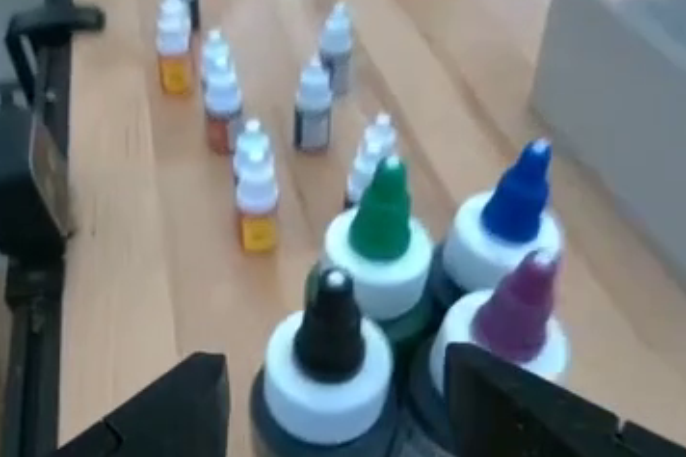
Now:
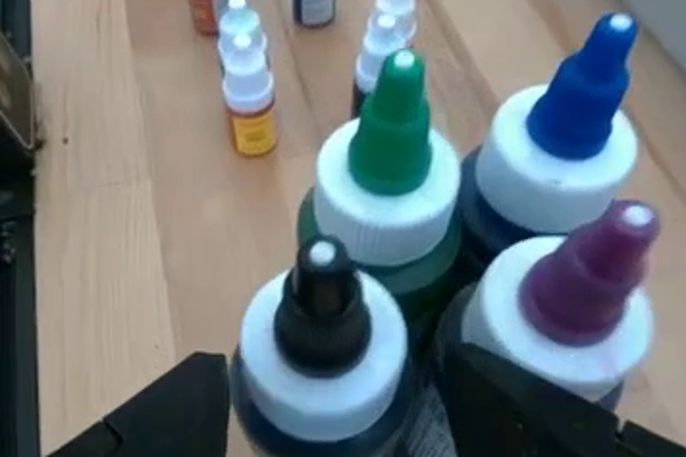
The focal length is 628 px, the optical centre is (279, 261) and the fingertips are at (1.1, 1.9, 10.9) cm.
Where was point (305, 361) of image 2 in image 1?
[315, 366]
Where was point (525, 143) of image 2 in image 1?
[478, 231]
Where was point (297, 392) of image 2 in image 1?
[307, 392]
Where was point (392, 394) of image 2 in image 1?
[382, 403]
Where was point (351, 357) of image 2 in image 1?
[352, 367]
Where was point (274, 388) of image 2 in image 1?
[288, 388]
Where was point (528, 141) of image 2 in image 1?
[481, 230]
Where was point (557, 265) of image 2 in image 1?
[496, 300]
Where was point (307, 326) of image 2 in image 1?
[319, 335]
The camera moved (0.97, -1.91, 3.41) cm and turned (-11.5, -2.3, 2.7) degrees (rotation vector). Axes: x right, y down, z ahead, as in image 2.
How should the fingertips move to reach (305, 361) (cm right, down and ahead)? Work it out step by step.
Same point in image 1: (315, 366)
Lens distortion: small
Without the rotation = (315, 366) rotated by (11.5, 2.3, -2.7) degrees = (342, 237)
Disparity in y = 237 - 361 = -124 px
Pixels from centre = 237 - 261 = -24 px
Depth = (focal length · move down - pixels from centre · move ahead) / disparity = (628 · (-1.91) - (-24) · 3.41) / (-124) = (-1199.48 - (-81.84)) / (-124) = -1117.64 / (-124) = 9.0 cm
Right of the camera = (x - centre x) · depth / focal length = (305 - 279) · 9.0 / 628 = 0.4 cm
Down from the camera = (y - centre y) · depth / focal length = (361 - 261) · 9.0 / 628 = 1.4 cm
From the fingertips = (right, down, depth) - fingertips = (0.4, 1.4, 9.0) - (1.1, 1.9, 10.9) = (-0.7, -0.5, -1.9) cm
Between the fingers? maybe
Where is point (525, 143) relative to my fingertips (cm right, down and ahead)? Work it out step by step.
Same point in image 1: (478, 231)
Lens distortion: small
Without the rotation = (478, 231) rotated by (11.5, 2.3, -2.7) degrees = (508, 90)
Disparity in y = 90 - 143 = -53 px
Pixels from centre = 90 - 261 = -171 px
Depth = (focal length · move down - pixels from centre · move ahead) / disparity = (628 · (-1.91) - (-171) · 3.41) / (-53) = (-1199.48 - (-583.11)) / (-53) = -616.37 / (-53) = 11.6 cm
Right of the camera = (x - centre x) · depth / focal length = (525 - 279) · 11.6 / 628 = 4.5 cm
Down from the camera = (y - centre y) · depth / focal length = (143 - 261) · 11.6 / 628 = -2.2 cm
From the fingertips = (right, down, depth) - fingertips = (4.5, -2.2, 11.6) - (1.1, 1.9, 10.9) = (3.4, -4.1, 0.7) cm
Between the fingers? no
